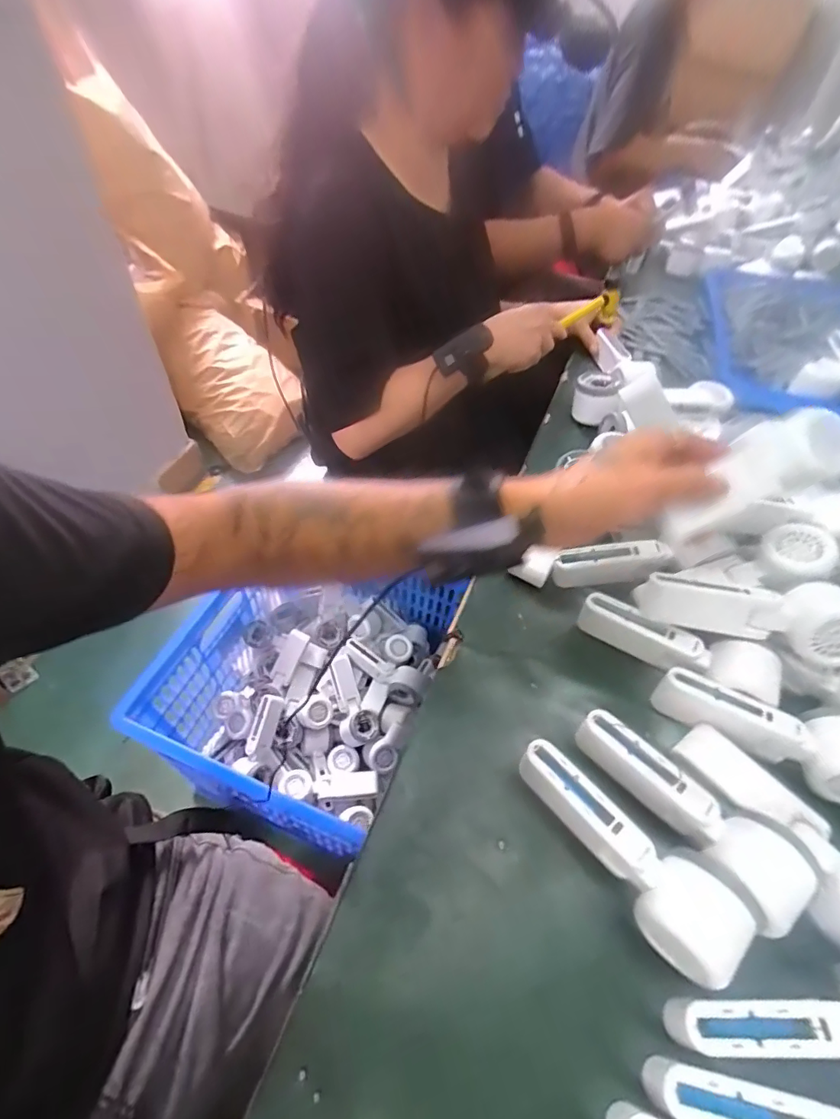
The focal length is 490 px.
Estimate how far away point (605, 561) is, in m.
0.481
